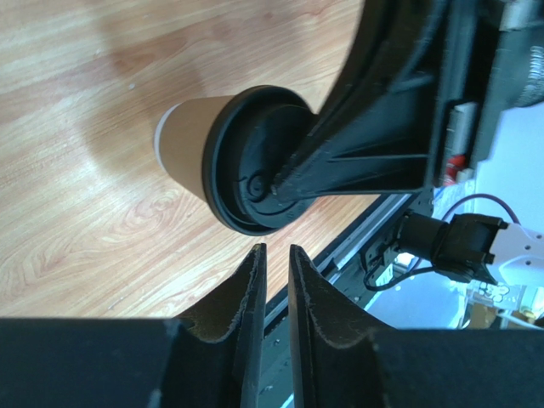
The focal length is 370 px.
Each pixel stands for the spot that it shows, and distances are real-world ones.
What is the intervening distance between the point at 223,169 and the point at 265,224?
4.0 cm

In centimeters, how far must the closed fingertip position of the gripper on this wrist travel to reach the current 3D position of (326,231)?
29.8

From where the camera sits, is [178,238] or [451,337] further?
[178,238]

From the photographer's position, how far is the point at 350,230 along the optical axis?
1.561 ft

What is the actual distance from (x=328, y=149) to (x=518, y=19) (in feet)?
0.288

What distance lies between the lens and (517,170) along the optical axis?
0.693m

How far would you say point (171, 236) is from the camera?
0.958 feet

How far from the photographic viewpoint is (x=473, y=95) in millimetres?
159

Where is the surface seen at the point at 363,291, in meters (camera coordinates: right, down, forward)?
(0.133, 0.127, 0.530)

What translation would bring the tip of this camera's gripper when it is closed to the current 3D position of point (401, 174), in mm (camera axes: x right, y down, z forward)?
(67, -35, 45)

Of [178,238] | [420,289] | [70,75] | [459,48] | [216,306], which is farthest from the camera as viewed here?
[420,289]

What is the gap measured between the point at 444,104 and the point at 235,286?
0.121 metres

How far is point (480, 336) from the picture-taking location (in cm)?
3.2

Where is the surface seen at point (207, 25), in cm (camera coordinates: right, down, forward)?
(-4.6, -13.0, 26.8)

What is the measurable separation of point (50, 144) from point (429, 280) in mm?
694

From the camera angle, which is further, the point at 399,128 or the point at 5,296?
the point at 5,296

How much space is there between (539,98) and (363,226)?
1.090 feet

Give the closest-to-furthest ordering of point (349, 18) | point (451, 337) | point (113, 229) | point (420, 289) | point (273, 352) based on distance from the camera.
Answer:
point (451, 337) → point (113, 229) → point (349, 18) → point (273, 352) → point (420, 289)

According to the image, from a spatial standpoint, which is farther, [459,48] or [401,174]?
[401,174]

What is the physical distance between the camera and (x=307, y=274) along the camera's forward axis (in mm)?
108

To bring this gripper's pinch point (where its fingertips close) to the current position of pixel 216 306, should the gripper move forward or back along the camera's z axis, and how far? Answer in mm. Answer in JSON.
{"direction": "back", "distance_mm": 65}

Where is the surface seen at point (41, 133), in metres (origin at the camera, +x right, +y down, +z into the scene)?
(-0.133, -0.040, 0.214)

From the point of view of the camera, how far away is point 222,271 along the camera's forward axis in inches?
13.37

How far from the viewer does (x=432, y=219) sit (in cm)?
52.5

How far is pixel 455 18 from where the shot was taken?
0.434 feet

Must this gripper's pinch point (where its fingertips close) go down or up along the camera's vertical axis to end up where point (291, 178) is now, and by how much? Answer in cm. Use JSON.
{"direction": "up", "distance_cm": 3.3}

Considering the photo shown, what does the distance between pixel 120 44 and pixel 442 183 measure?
20.8 centimetres
